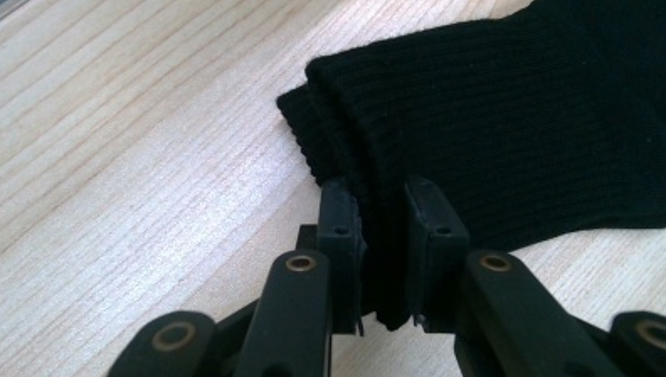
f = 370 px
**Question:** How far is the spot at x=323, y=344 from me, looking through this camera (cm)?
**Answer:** Close to 5.3 cm.

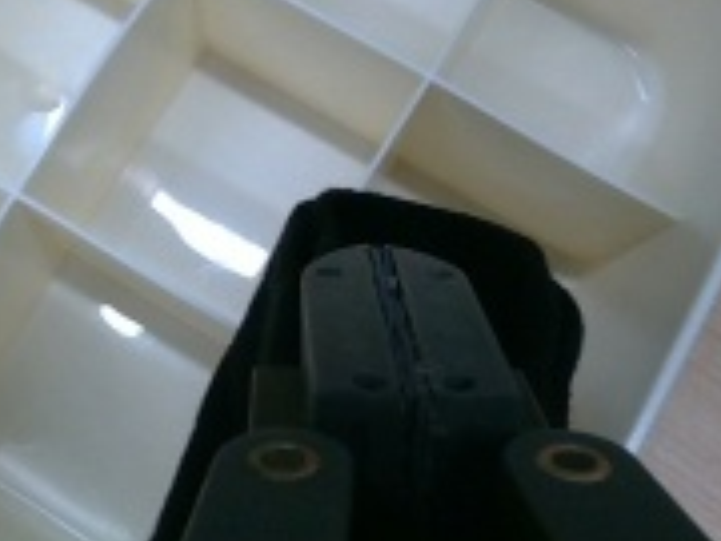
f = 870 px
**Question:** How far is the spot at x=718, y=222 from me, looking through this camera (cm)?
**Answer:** Close to 15.4 cm.

